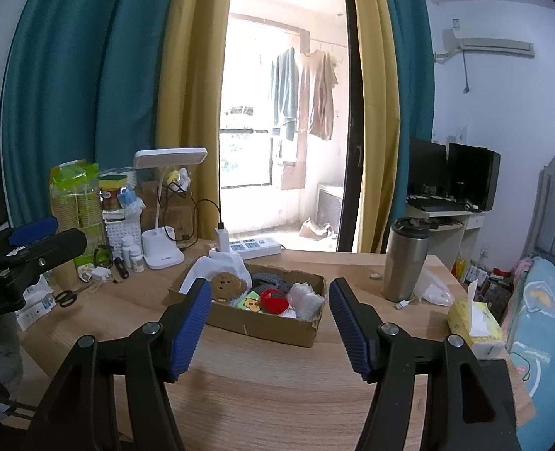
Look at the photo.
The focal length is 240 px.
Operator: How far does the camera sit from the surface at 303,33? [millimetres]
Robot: Approximately 1488 millimetres.
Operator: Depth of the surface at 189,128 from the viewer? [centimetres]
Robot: About 70.9 centimetres.
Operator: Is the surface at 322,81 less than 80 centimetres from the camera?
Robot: no
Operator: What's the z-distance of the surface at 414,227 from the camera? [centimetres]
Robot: 39.9 centimetres, roughly.
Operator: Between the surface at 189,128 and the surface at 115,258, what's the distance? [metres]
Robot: Roughly 0.474 metres.
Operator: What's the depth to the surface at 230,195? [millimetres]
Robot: Somewhere near 2519 millimetres.
